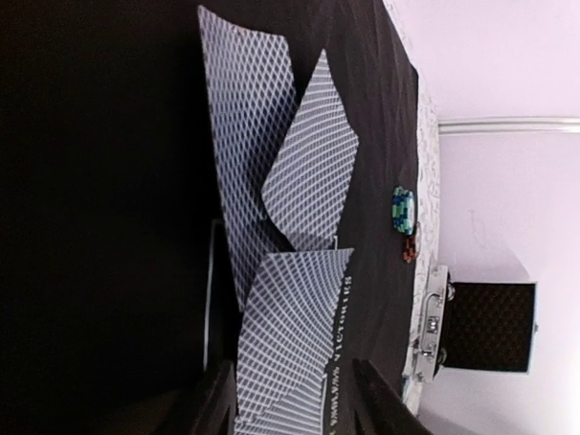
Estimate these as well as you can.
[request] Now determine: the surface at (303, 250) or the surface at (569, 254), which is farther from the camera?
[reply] the surface at (569, 254)
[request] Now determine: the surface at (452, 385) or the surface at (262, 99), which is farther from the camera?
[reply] the surface at (452, 385)
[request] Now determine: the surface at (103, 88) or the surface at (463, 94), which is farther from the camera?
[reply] the surface at (463, 94)
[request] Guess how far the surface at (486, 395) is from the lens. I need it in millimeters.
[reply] 606 millimetres
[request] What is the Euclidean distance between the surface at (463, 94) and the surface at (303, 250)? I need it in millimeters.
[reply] 600 millimetres
